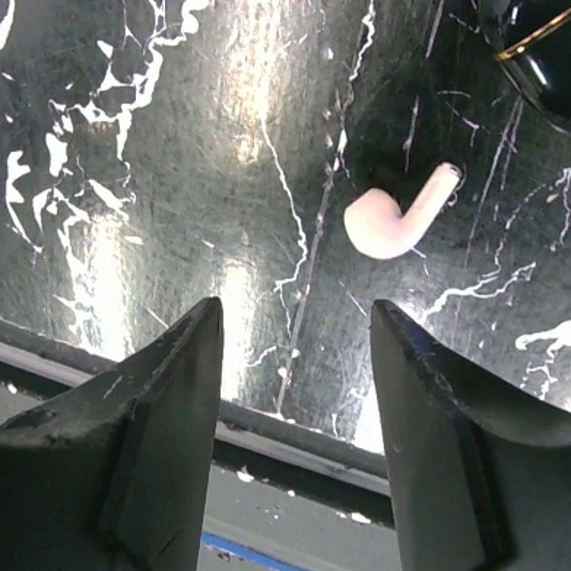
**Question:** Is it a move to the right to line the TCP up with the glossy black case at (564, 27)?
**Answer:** yep

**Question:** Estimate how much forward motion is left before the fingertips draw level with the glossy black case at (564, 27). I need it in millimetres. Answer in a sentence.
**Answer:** The forward distance from the fingertips along the tool axis to the glossy black case at (564, 27) is 10 mm.

